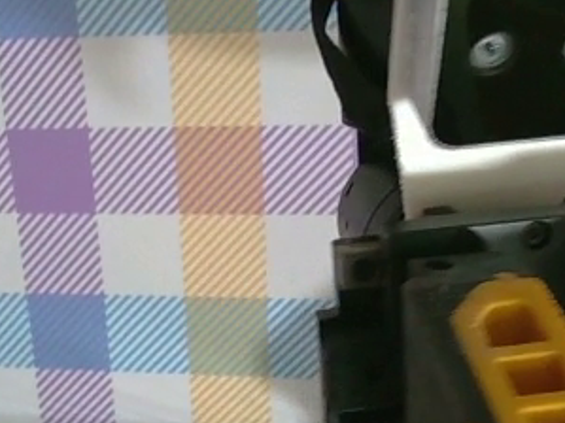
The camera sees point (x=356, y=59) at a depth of 0.229 meters.
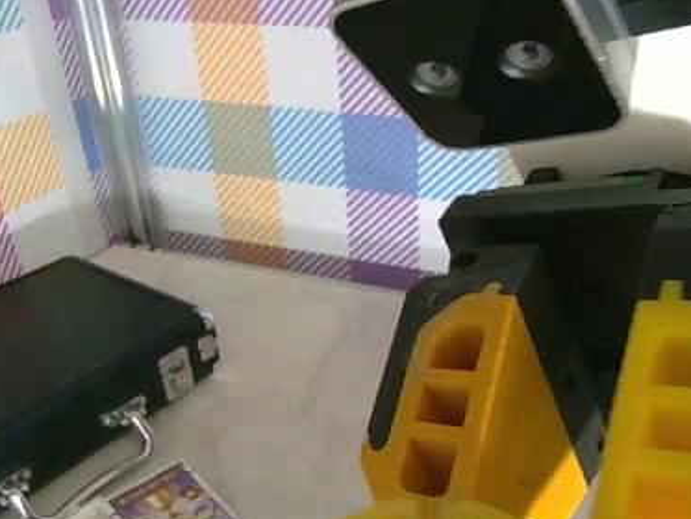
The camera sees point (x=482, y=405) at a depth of 0.125 meters.
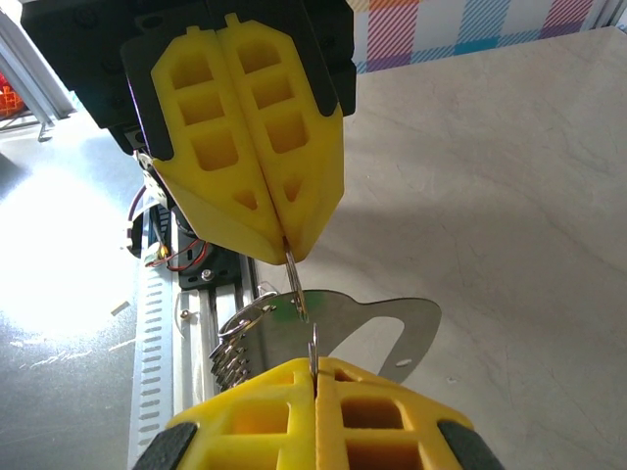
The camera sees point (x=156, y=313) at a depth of 0.421 meters.
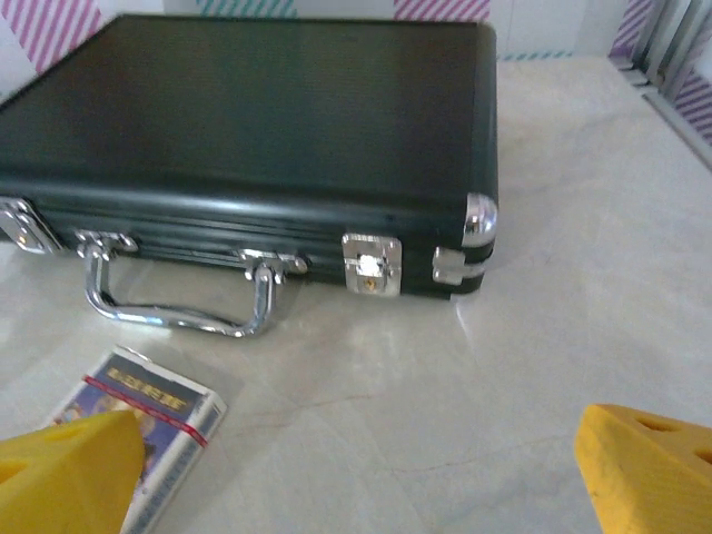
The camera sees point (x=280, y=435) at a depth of 0.189 meters.
